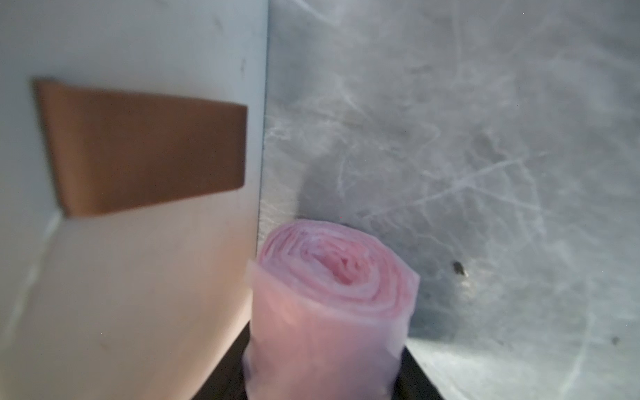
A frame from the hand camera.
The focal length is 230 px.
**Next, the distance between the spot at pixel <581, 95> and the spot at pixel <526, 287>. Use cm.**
roughly 5.5 cm

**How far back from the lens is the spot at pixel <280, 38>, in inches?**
roughly 3.2 in

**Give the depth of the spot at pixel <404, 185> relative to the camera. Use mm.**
roughly 82 mm

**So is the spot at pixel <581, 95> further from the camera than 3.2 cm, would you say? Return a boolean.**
true

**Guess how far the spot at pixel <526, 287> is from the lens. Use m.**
roughly 0.079 m

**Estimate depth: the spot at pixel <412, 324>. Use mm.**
roughly 96 mm

